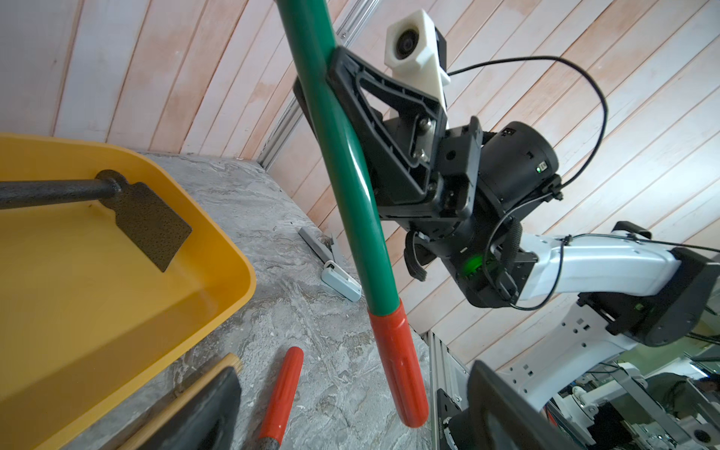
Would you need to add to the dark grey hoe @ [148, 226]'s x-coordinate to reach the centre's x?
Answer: yes
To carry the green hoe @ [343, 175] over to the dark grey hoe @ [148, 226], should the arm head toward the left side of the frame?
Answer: yes
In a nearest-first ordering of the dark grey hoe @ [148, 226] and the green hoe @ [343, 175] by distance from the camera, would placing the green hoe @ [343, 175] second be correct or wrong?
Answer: wrong
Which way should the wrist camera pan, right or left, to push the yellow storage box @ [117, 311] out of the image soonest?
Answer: right
